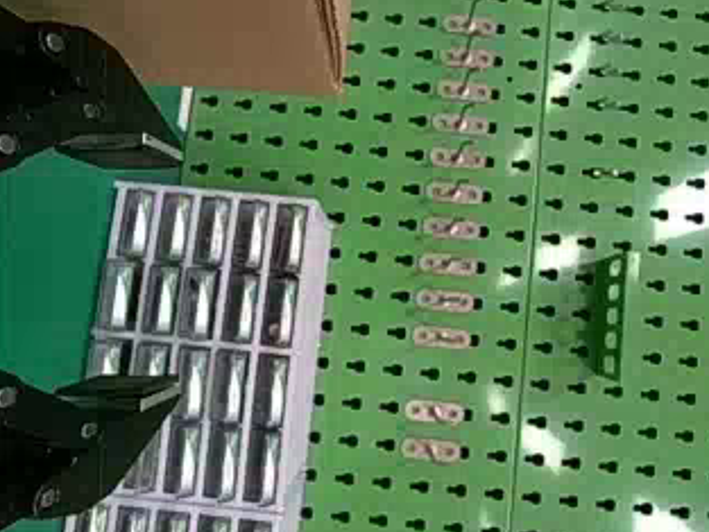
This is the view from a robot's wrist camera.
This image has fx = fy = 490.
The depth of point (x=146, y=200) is twenty-four inches.
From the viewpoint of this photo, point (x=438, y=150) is thirty inches away.
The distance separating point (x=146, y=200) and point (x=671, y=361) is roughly thirty-one inches.
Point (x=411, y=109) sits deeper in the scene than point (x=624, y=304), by six inches.
